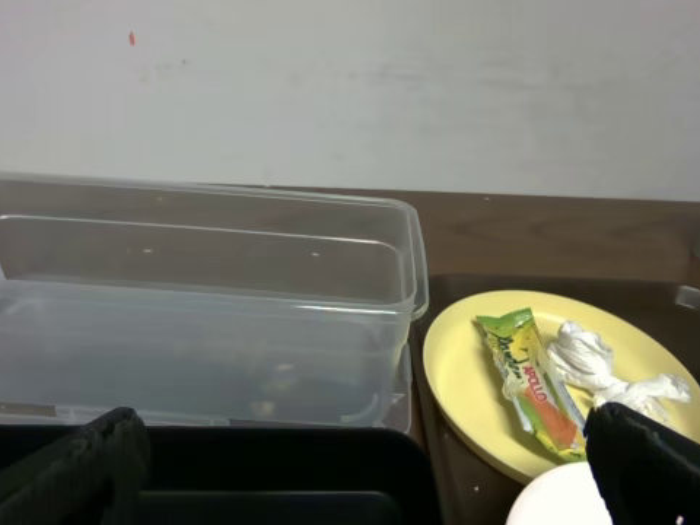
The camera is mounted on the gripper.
For someone facing the lens head-on, which arm, right or left, would have to reach across their body to touch the snack wrapper?
1. left
2. right
2.
If the gripper sweeps from the far left of the camera view to the far right, does it pass the snack wrapper after or before passing its current position?
1. before
2. after
2.
